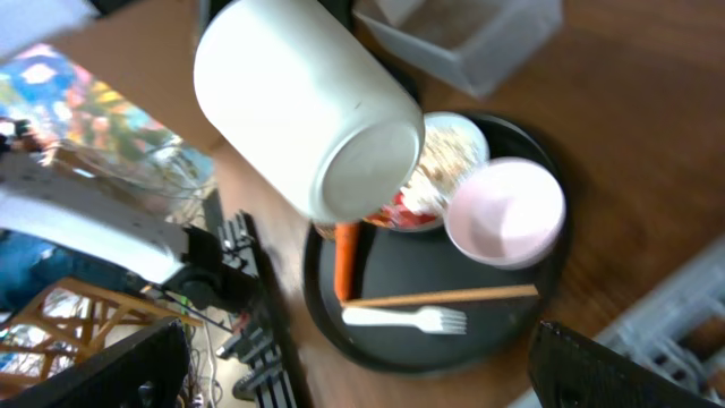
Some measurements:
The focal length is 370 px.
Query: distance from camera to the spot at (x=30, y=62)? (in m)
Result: Roughly 1.910 metres.
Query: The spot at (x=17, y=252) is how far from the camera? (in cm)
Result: Around 133.1 centimetres.
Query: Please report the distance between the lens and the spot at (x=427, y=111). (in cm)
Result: Around 58.8 centimetres.
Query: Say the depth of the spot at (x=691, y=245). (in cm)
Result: I'd estimate 32.4 centimetres.
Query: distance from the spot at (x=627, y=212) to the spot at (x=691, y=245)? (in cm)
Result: Close to 5.7 centimetres.
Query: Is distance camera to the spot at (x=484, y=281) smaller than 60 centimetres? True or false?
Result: True.
